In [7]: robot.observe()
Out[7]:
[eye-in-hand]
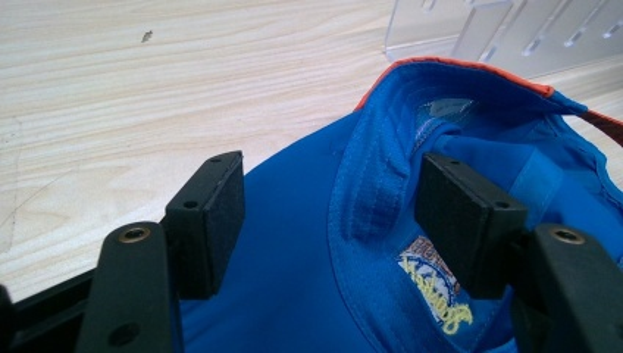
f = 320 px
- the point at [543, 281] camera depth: 6 centimetres
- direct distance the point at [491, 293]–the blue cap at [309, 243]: 7 centimetres
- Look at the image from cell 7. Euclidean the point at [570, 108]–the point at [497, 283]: 13 centimetres
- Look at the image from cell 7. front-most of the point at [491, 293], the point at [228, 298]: The point at [491, 293]
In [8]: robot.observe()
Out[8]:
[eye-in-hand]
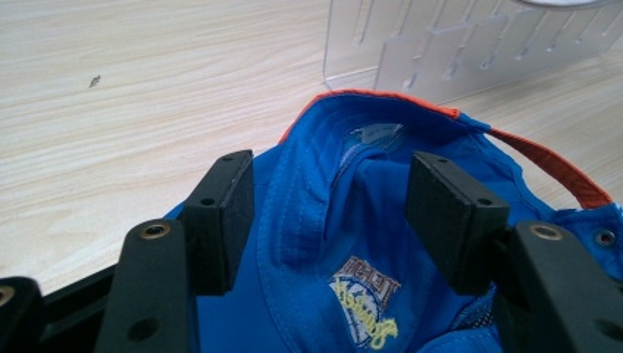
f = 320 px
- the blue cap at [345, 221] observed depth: 17 centimetres
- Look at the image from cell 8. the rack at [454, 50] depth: 21 centimetres
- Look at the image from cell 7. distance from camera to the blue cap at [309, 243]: 13 centimetres
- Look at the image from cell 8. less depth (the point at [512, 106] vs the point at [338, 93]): The point at [338, 93]
